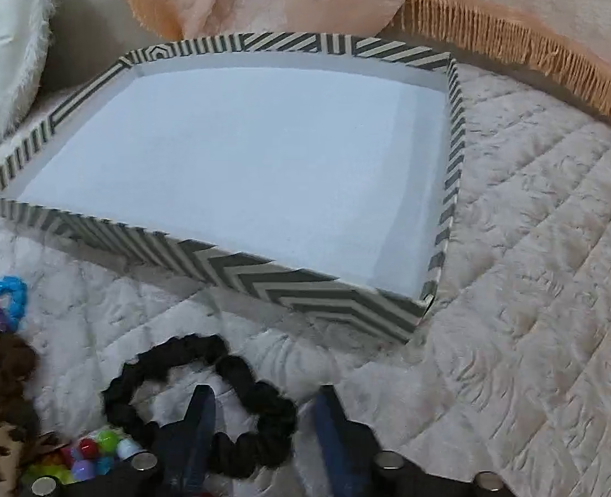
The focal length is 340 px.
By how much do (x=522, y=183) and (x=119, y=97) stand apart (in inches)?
14.37

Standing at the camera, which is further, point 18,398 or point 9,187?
point 9,187

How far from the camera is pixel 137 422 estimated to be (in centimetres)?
10.1

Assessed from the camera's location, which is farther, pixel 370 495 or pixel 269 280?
pixel 269 280

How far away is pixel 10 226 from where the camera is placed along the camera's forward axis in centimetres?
20.3

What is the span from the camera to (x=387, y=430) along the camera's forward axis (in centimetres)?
10.7

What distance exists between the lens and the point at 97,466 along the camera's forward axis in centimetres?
8.6

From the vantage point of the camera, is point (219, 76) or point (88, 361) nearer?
point (88, 361)

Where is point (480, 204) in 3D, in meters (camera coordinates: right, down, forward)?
(0.097, -0.028, 0.171)

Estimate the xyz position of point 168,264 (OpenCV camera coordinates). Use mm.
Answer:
(-63, 6, 148)

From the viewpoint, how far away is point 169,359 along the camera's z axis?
0.120 m

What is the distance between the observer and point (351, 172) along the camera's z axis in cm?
18.5

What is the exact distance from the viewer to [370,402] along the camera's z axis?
0.114 metres

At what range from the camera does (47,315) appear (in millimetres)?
147

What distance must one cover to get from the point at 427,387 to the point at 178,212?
5.90 inches

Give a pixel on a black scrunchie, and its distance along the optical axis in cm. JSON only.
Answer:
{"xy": [254, 409], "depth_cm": 11.0}

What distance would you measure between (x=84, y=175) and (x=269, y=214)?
0.527 ft

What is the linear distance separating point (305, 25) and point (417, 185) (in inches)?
9.29
